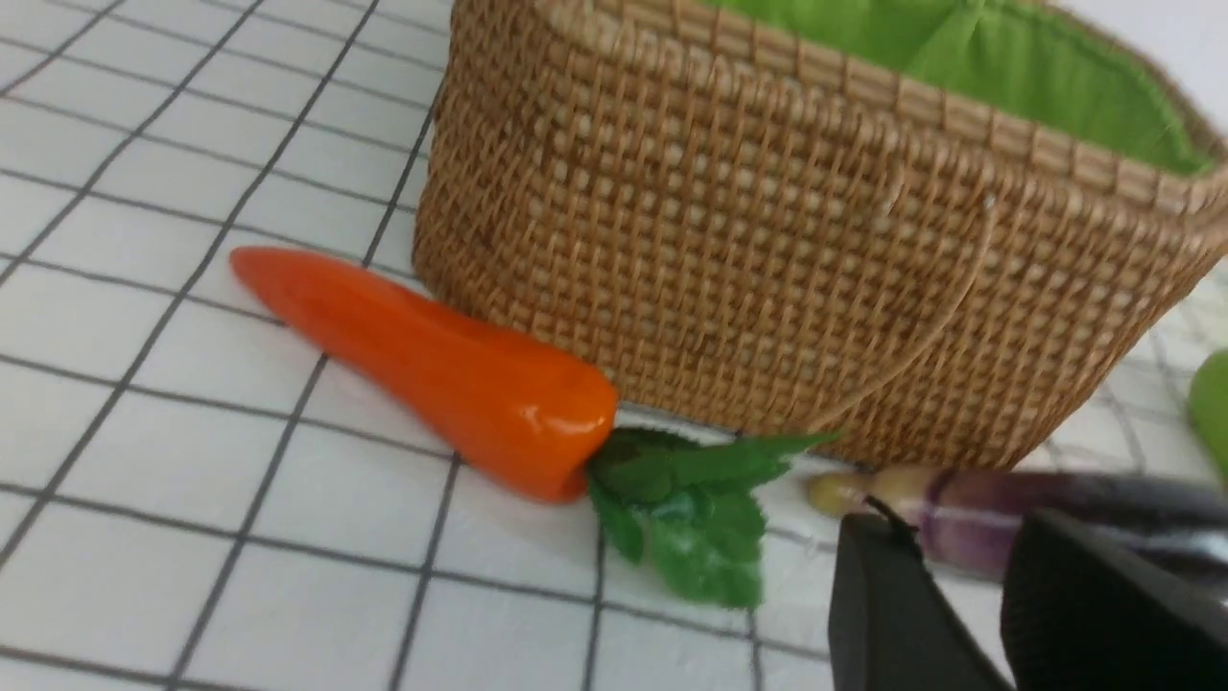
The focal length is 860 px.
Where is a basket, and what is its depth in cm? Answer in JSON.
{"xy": [829, 252], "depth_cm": 24.2}
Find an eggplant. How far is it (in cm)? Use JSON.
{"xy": [1162, 516], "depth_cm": 27.9}
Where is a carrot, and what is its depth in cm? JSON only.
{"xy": [509, 396], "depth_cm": 24.6}
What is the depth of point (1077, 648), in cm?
9.6
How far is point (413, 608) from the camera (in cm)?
22.5
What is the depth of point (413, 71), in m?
0.424
